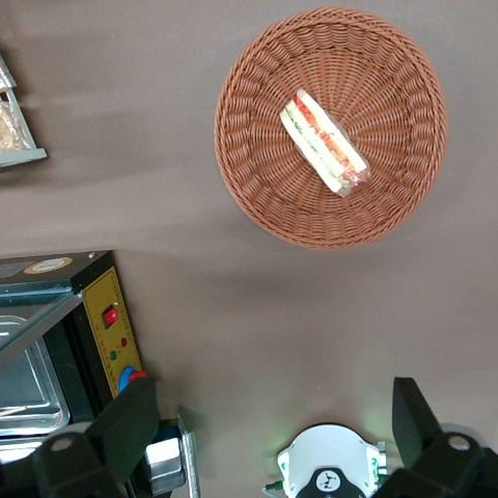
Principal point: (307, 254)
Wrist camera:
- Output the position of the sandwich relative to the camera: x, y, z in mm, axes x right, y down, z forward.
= (21, -129, 467)
